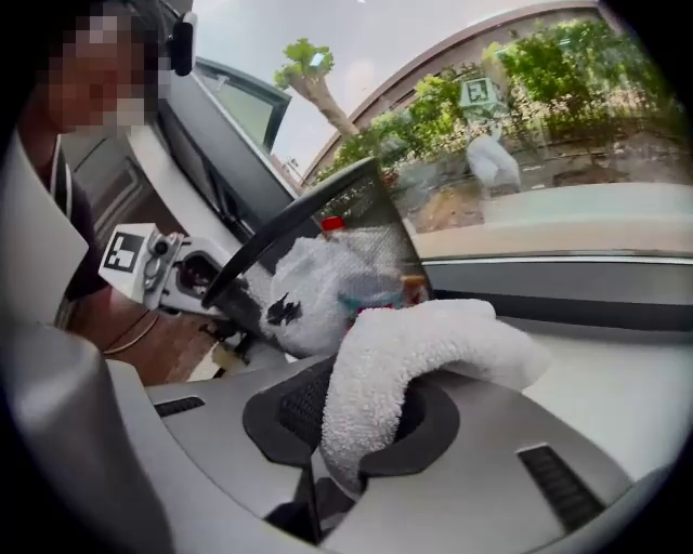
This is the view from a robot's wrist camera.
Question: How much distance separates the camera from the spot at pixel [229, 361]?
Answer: Roughly 1.57 m.

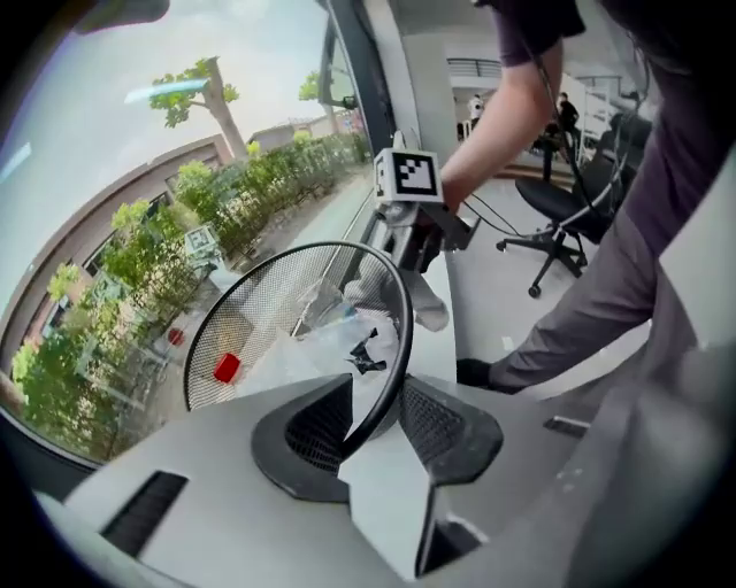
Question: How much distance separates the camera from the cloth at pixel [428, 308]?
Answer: Roughly 0.23 m.

